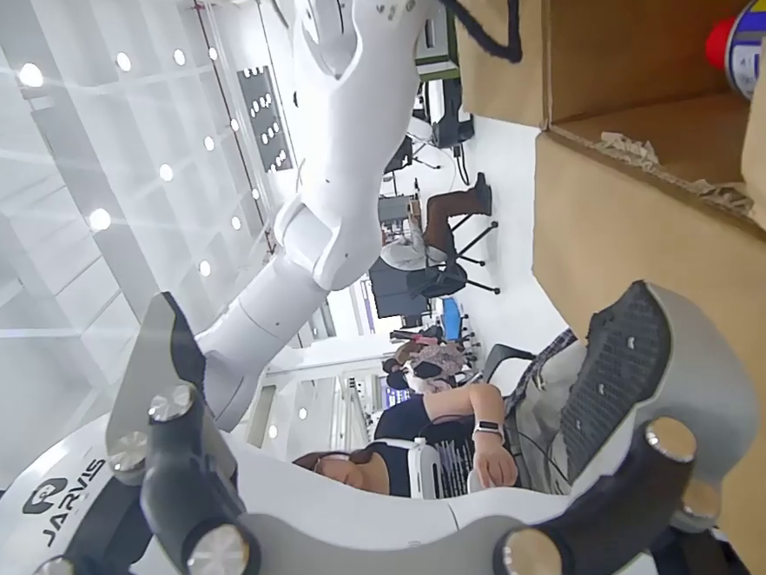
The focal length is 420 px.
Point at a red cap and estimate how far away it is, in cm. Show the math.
Position in the image: (716, 42)
Edge pixels: (713, 66), (723, 20)
Size in pixels = sqrt((723 - 713)^2 + (66 - 20)^2) = 47 px
Real size ≈ 2.8 cm
Distance = focal length * real size / size in pixels = 420 * 2.8 / 47 = 25.0 cm
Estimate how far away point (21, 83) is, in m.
3.600
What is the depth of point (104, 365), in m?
4.175
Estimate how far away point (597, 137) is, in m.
0.232
